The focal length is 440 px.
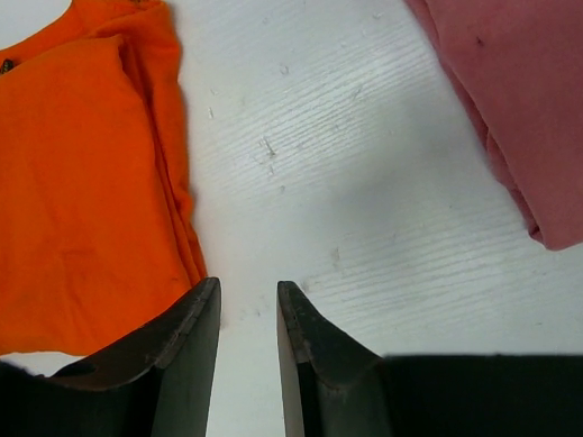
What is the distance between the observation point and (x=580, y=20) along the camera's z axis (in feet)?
0.660

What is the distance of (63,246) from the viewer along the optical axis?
0.292 meters

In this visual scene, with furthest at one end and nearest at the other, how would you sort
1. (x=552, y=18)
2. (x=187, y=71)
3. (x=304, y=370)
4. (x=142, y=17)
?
1. (x=187, y=71)
2. (x=142, y=17)
3. (x=552, y=18)
4. (x=304, y=370)

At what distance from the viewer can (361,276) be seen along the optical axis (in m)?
0.271

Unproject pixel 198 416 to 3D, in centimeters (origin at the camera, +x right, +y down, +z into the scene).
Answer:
(-2.3, 4.9, 10.5)

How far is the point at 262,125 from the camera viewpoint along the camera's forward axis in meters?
0.263

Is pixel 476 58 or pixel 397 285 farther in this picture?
pixel 397 285

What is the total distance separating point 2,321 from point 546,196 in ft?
1.155

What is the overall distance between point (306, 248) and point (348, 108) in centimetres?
8.7

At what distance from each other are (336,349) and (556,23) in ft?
0.635

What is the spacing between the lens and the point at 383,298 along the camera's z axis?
0.889 ft

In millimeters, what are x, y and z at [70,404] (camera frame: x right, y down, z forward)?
(-22, 18, 41)

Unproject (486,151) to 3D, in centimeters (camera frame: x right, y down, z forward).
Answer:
(10.4, -3.6, 24.1)

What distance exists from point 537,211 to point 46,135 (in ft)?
0.907

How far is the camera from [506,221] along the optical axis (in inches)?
9.74

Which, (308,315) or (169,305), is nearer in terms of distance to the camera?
(308,315)

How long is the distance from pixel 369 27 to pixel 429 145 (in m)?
0.071

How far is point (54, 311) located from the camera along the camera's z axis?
0.966 ft

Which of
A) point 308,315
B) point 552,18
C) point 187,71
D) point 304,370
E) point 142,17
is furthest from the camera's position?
point 187,71

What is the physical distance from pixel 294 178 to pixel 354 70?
0.225ft

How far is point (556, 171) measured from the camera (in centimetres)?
20.4

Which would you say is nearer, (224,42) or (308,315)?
(308,315)

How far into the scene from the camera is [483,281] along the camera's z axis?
257mm
